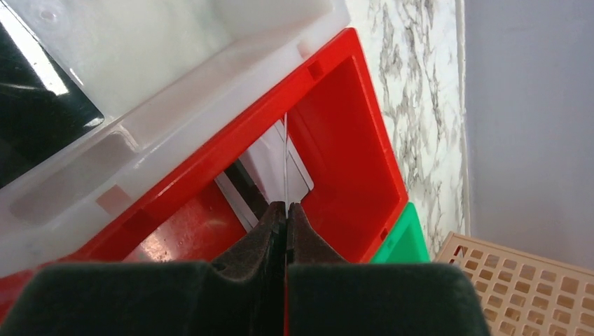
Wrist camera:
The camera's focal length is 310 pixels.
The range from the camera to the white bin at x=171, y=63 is 16 cm.
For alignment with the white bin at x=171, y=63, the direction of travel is left.
